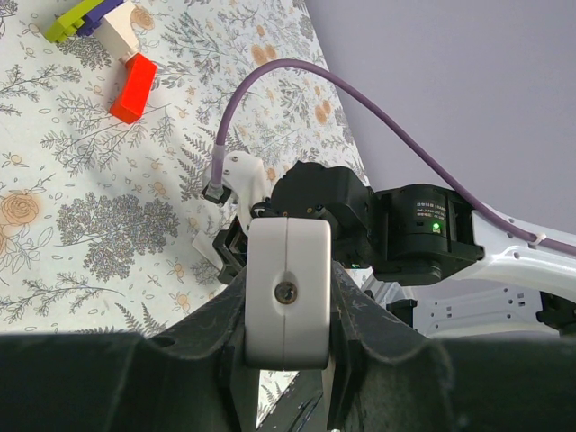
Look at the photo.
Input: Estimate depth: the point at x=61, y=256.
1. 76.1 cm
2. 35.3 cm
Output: 2
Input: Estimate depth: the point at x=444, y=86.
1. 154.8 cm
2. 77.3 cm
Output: 2
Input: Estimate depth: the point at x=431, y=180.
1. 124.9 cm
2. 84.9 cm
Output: 2
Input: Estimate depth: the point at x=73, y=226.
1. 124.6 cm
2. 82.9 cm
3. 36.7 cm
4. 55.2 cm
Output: 3
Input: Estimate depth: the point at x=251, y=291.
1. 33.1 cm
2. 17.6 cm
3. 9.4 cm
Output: 3
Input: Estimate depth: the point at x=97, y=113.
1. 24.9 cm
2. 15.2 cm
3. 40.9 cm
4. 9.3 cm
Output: 3
